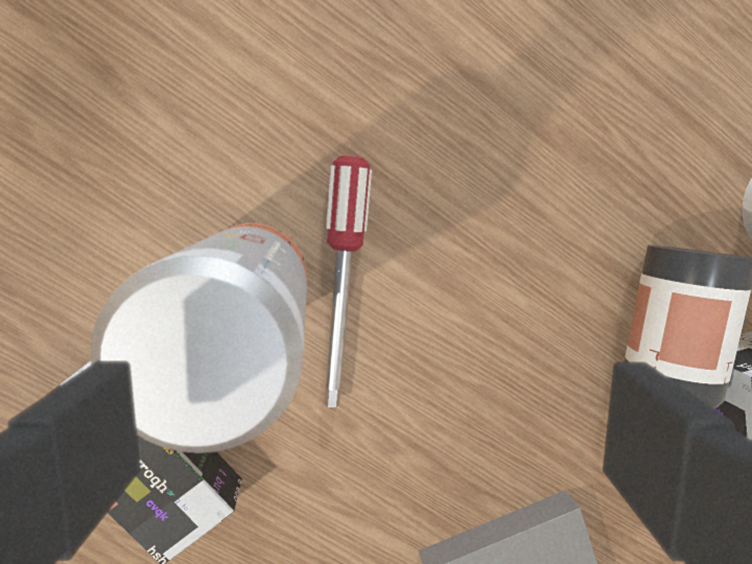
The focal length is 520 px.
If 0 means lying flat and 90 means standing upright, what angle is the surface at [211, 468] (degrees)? 90 deg.
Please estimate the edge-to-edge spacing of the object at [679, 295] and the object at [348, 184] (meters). 0.145 m.
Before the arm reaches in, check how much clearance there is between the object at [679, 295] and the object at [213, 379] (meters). 0.171 m.
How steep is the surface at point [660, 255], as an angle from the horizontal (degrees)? 82 deg.
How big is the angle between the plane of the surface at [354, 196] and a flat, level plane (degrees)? 6 deg.
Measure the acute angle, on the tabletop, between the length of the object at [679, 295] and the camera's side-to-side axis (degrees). 84 deg.
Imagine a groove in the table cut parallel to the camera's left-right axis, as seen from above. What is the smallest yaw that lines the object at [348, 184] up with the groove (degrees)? 85 deg.
